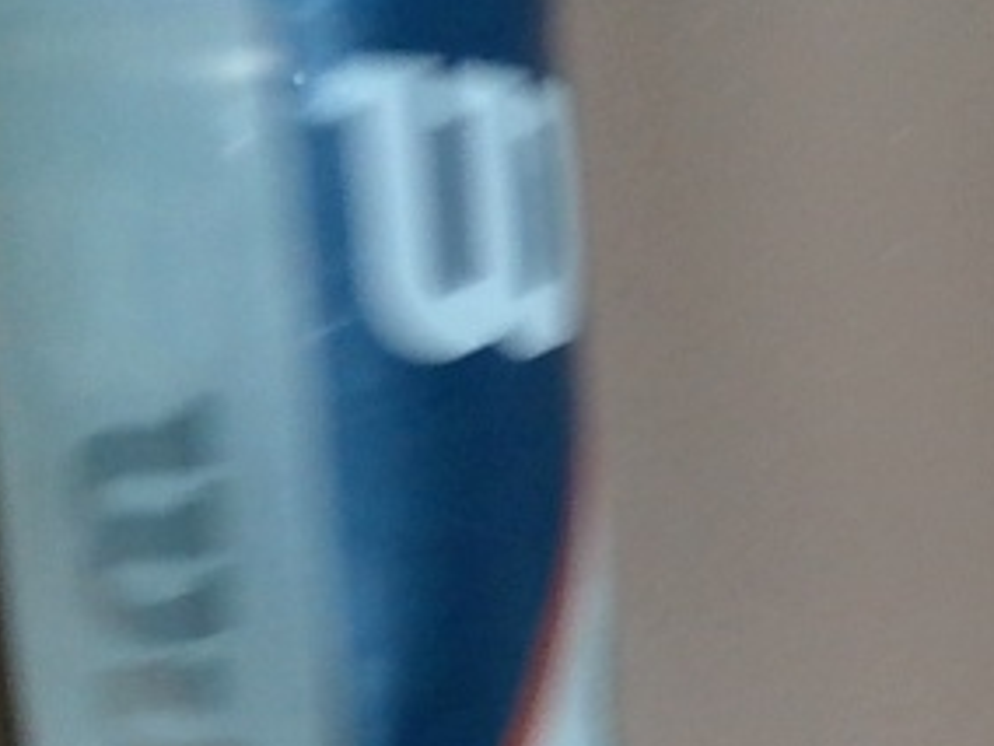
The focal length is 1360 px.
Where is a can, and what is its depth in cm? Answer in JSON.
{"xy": [299, 656], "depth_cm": 14.3}
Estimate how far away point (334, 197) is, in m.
0.14
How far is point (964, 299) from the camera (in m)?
0.25
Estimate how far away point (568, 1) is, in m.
0.23
